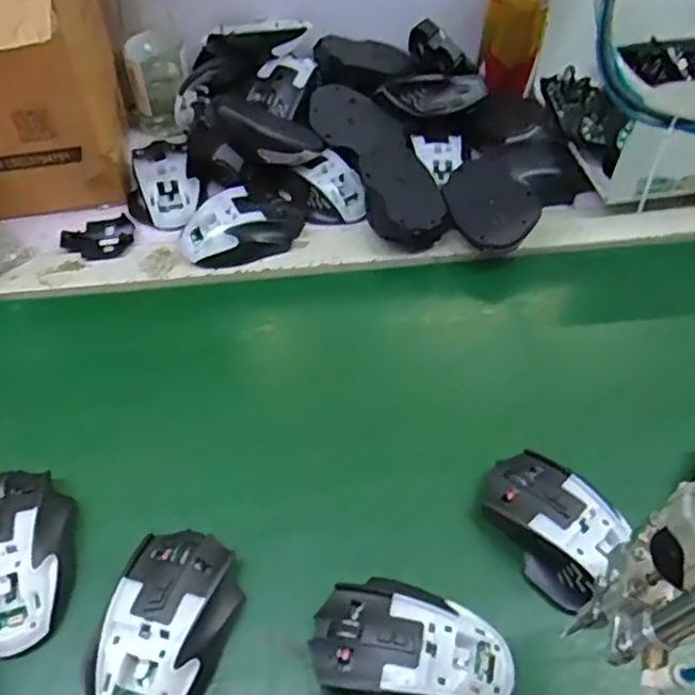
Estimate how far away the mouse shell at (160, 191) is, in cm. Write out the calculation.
Edge pixels: (164, 140), (164, 231)
Physical size ≈ 8.9 cm
Apparent size = 231 - 140 = 91 px
Focal length ≈ 650 px
Depth = focal length × physical size / apparent size = 650 × 8.9 / 91 = 63.6 cm
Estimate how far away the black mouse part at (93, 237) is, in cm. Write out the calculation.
Edge pixels: (60, 247), (135, 228)
Physical size ≈ 7.2 cm
Apparent size = √((135 - 60)² + (247 - 228)²) = 77 px
Depth = focal length × physical size / apparent size = 650 × 7.2 / 77 = 60.8 cm
